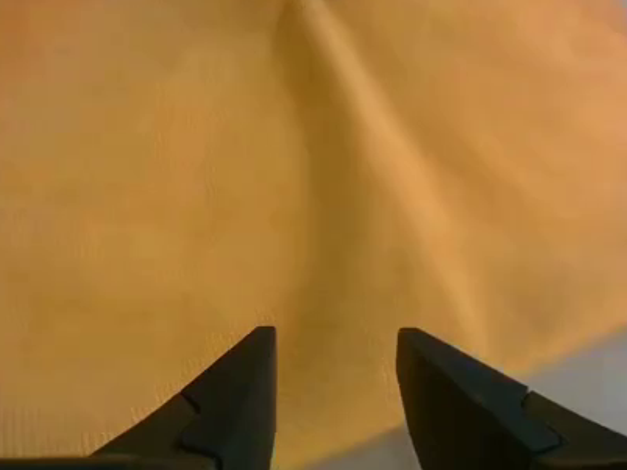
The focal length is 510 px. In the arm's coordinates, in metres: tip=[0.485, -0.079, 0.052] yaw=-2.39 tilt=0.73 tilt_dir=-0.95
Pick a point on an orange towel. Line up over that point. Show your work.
Orange towel: pixel (343, 163)
Spot straight below the gripper: (313, 385)
Error right in the picture ≈ 0.011 m
Error up in the picture ≈ 0.080 m
Picture right, in the arm's axes = (cos(yaw), sin(yaw)) = (cos(-2.39), sin(-2.39)) = (-0.731, -0.683)
Picture up, in the arm's axes = (-sin(yaw), cos(yaw)) = (0.683, -0.731)
Move = error right · picture right + error up · picture up = 0.011 · (-0.731, -0.683) + 0.080 · (0.683, -0.731) = (0.047, -0.066) m
New position = tip + move = (0.485, -0.079) + (0.047, -0.066) = (0.532, -0.145) m
Distance to move = √(0.047² + (-0.066)²) = 0.081 m
Lined up to begin with (within 0.02 m)? 0.081 ≥ 0.02, so no
